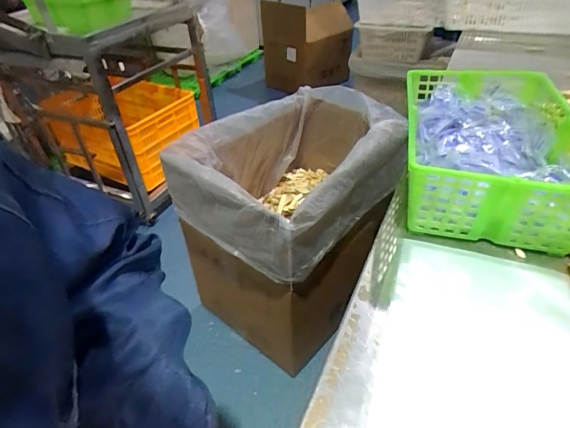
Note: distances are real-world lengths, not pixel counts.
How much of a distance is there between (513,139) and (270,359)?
0.871m

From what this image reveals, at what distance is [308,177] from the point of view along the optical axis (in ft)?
4.265

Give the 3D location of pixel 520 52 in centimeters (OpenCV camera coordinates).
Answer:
(61.5, -42.1, 99.0)

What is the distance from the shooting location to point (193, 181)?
0.892 meters

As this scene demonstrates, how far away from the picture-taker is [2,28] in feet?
4.739

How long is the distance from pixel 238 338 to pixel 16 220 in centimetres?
106.4

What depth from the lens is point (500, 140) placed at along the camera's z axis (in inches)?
21.74

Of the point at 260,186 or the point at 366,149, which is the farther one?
the point at 260,186

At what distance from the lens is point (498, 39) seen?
42.07 inches

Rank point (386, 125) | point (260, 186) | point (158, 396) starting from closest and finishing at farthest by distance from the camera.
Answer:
point (158, 396)
point (386, 125)
point (260, 186)

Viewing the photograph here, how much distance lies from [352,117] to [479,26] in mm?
431

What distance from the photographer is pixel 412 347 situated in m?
0.366

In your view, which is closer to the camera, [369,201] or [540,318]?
[540,318]

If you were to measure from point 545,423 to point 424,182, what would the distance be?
24.2cm

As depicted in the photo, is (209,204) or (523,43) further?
(523,43)

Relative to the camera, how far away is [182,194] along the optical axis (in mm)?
950

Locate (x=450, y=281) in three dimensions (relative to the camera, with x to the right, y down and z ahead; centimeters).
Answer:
(18.4, 7.5, 42.3)

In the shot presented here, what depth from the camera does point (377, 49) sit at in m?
1.797

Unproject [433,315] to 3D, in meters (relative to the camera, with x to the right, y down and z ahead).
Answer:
(0.153, 0.105, 0.393)

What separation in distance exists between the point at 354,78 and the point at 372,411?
6.644ft

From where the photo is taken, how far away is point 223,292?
1100mm

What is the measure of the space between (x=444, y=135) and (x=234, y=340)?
0.872m

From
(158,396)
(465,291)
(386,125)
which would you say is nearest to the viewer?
(158,396)
